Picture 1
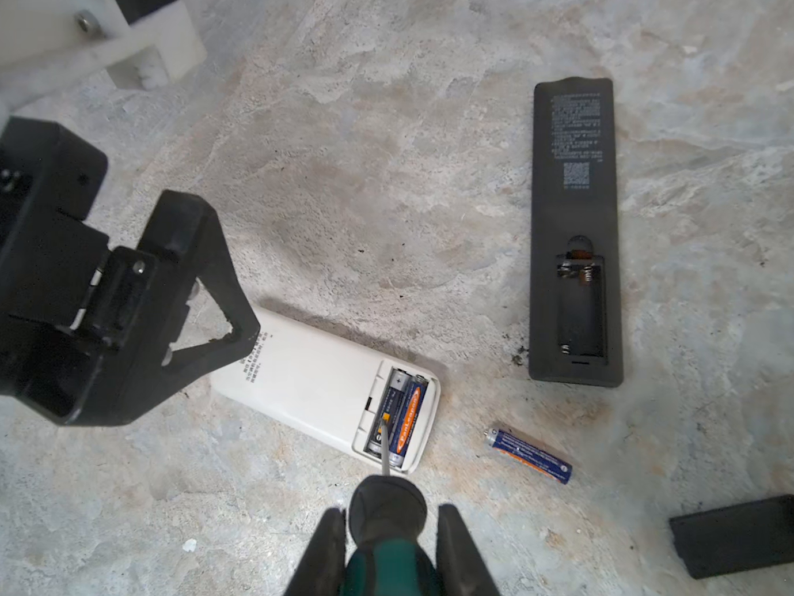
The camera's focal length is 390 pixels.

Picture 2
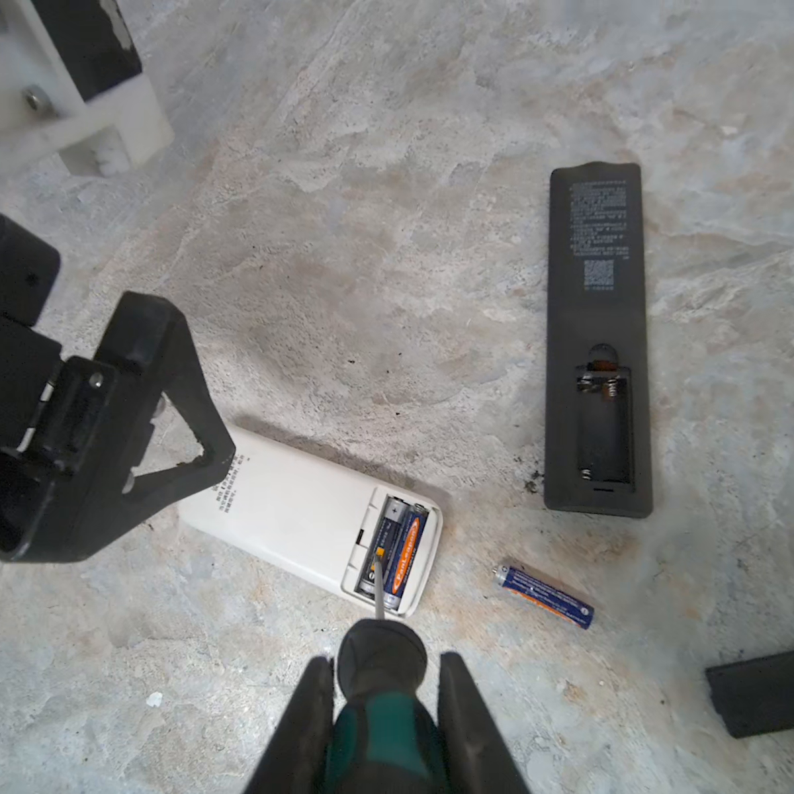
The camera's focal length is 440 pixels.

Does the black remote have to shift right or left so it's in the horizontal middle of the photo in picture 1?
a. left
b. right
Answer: a
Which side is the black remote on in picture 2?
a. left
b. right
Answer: b
